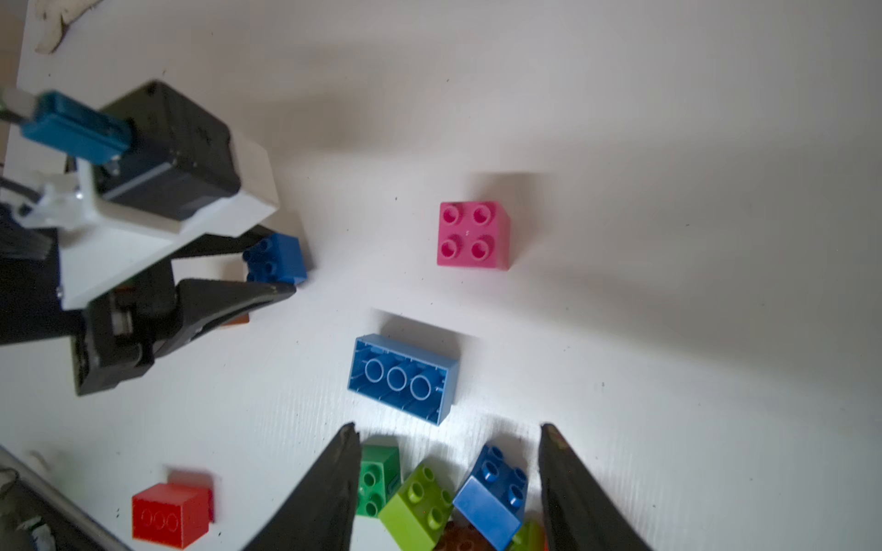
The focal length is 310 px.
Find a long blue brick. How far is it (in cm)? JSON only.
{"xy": [402, 377], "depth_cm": 18.5}
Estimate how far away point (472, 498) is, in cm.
15.7
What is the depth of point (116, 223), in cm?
11.0
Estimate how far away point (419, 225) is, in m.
0.203
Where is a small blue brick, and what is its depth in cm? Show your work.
Location: (274, 260)
Endpoints: (247, 265), (303, 256)
Apparent span = sqrt((303 - 247)**2 + (265 - 256)**2) = 57 px
Actual span ~ 3.8 cm
Distance = focal length * actual span / apparent span = 310 * 3.8 / 57 = 20.7 cm
